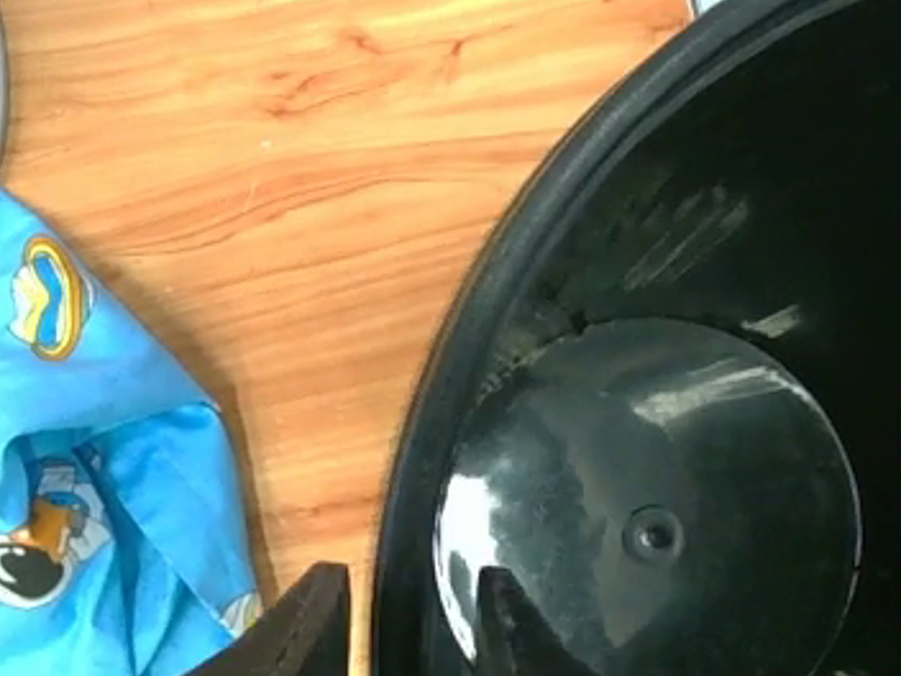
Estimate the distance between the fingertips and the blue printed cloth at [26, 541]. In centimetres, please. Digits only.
24

